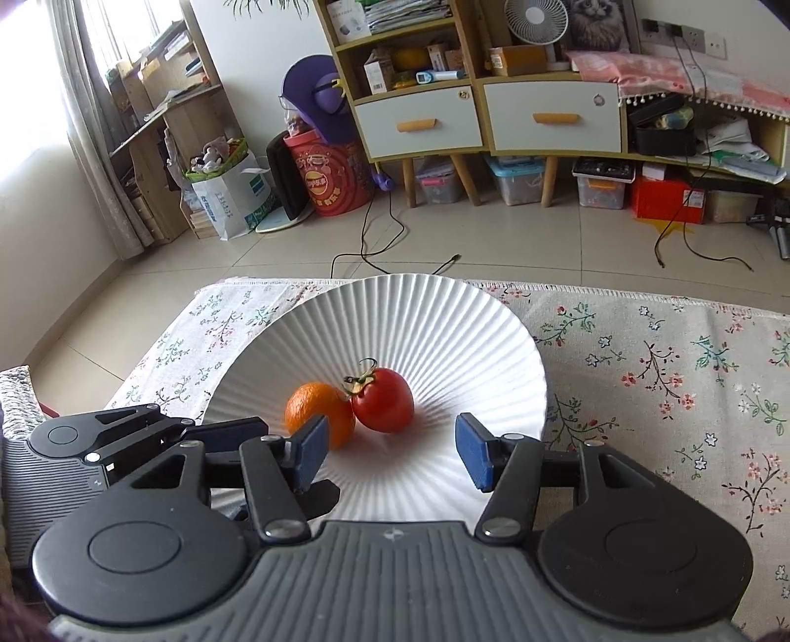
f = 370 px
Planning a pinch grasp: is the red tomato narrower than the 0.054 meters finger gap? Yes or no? Yes
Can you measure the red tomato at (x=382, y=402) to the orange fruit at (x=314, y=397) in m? 0.038
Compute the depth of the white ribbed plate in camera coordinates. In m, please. 0.217
